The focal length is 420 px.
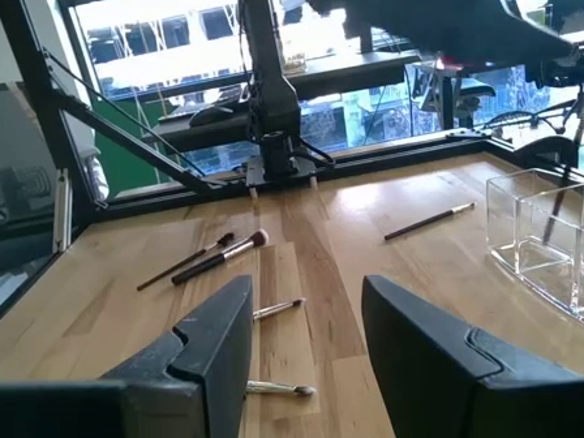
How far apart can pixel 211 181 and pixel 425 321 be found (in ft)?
2.346

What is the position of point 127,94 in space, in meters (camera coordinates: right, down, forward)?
(-1.319, -0.994, 3.352)

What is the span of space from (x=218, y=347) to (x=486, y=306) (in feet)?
1.172

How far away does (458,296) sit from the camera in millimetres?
392

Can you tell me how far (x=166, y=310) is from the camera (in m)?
0.448

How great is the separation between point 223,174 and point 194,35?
2817mm

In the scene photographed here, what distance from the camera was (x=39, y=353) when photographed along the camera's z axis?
41.0cm

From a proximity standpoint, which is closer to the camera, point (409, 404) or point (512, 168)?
point (409, 404)

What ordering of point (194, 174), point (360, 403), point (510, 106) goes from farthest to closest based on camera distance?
point (510, 106) → point (194, 174) → point (360, 403)

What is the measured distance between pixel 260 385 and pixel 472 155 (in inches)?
23.16

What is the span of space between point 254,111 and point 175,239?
0.246m

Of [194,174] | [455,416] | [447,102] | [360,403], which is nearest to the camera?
[455,416]

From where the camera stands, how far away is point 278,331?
0.386 metres

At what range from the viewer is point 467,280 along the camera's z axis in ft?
1.356

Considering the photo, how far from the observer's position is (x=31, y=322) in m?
0.468

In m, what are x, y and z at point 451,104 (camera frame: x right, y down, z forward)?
(0.968, -0.693, 2.630)

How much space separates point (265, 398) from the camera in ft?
1.035

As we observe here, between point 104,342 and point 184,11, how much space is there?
3317 millimetres

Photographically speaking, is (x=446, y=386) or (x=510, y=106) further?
(x=510, y=106)

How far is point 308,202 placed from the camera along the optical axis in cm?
66.9

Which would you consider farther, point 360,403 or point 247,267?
point 247,267

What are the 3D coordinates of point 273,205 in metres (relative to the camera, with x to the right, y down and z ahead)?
(-0.031, -0.022, 0.682)

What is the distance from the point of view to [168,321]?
429 millimetres
